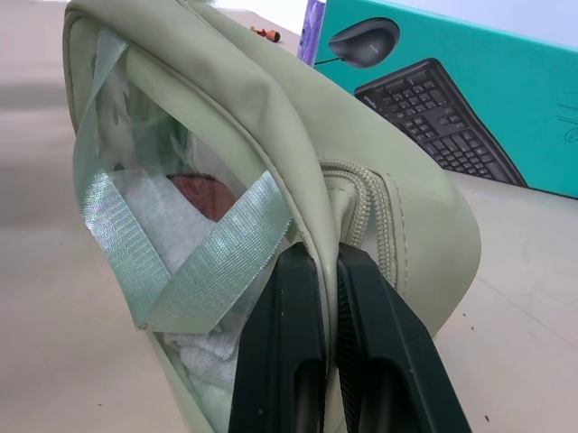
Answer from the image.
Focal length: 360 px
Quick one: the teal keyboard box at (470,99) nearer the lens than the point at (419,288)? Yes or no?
No
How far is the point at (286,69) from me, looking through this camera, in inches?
Around 5.4 inches.
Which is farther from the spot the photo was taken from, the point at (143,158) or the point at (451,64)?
It's the point at (451,64).
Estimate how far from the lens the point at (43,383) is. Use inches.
Its depth is about 6.9 inches.
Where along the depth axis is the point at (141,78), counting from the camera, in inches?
It's about 5.4 inches away.
